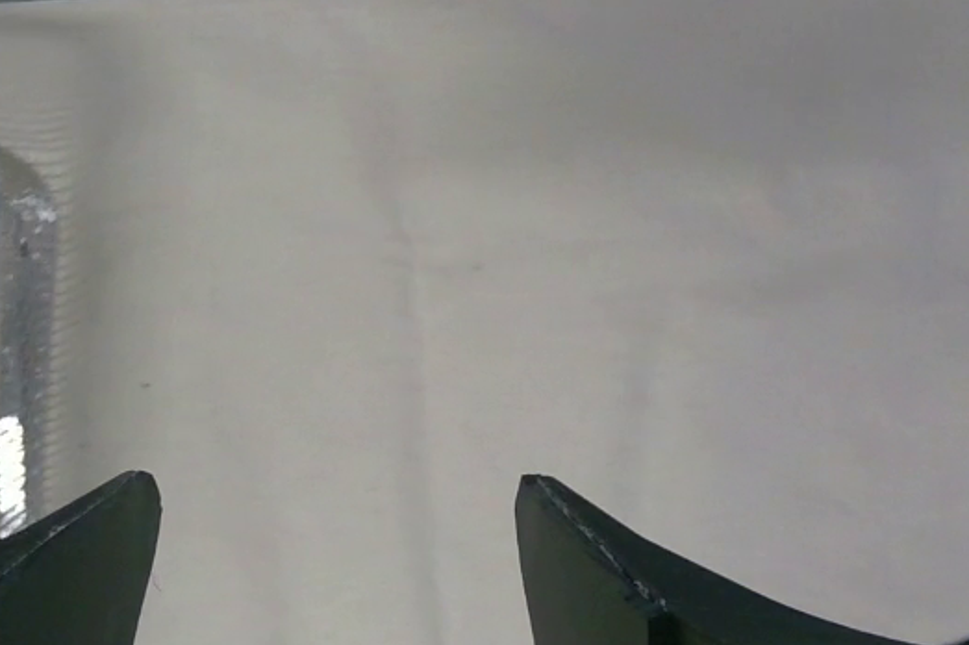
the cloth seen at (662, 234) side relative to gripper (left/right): Right.
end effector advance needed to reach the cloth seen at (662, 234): 16.6 centimeters.
